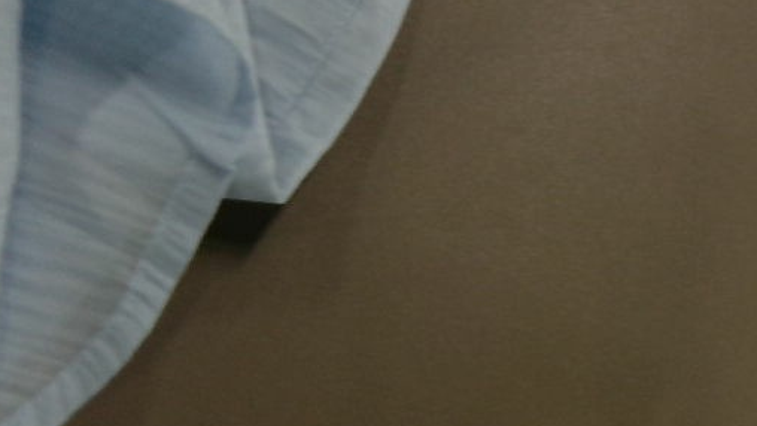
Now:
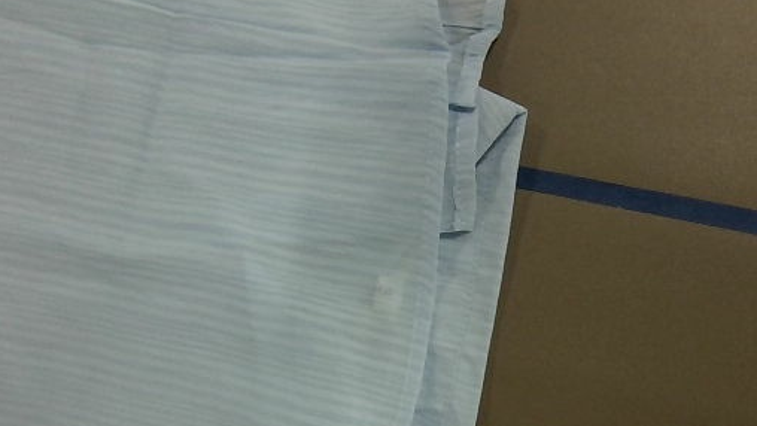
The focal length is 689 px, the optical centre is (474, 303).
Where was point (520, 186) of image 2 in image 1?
out of view
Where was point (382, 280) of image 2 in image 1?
out of view
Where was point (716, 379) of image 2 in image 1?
[703, 62]
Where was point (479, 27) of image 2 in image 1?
out of view
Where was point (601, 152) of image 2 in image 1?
out of view
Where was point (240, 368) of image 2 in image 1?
out of view
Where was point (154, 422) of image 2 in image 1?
out of view
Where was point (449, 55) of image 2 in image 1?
out of view
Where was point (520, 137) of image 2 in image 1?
out of view
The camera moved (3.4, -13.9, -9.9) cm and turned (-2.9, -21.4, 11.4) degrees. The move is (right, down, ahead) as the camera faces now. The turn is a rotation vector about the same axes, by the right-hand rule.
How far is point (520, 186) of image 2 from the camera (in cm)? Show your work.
Match in image 1: out of view, so can't triangulate
Depth by eye ≈ 29.6 cm
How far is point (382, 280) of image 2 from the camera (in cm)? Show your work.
Match in image 1: out of view, so can't triangulate
Depth by eye ≈ 29.7 cm
